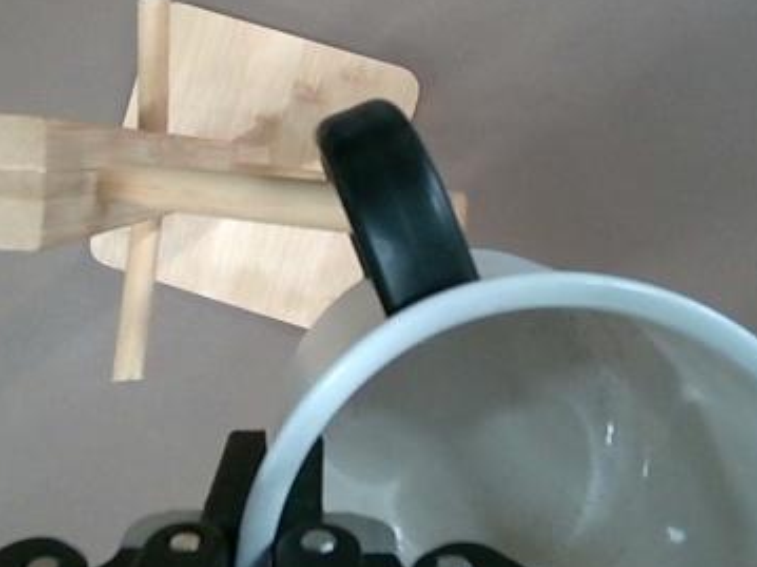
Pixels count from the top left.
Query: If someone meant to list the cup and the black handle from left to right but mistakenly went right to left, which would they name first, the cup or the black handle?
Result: the cup
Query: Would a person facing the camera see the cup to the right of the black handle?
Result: no
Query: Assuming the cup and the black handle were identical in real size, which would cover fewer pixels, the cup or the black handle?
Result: the cup
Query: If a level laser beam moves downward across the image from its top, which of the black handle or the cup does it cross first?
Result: the black handle
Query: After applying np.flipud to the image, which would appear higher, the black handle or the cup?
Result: the cup
